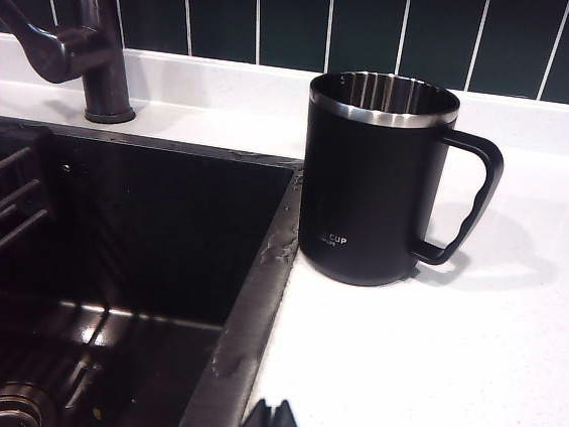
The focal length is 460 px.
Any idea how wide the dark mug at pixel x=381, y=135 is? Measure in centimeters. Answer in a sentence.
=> The estimated width of the dark mug at pixel x=381, y=135 is 10.5 cm.
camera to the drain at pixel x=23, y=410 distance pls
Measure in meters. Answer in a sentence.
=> Along the camera's viewing axis, the drain at pixel x=23, y=410 is 0.422 m out.
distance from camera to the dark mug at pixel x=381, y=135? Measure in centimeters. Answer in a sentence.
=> From the lens, the dark mug at pixel x=381, y=135 is about 23.0 cm away.
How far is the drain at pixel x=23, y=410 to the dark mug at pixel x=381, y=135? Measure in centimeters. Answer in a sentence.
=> As the crow flies, the drain at pixel x=23, y=410 to the dark mug at pixel x=381, y=135 is 41.6 cm.
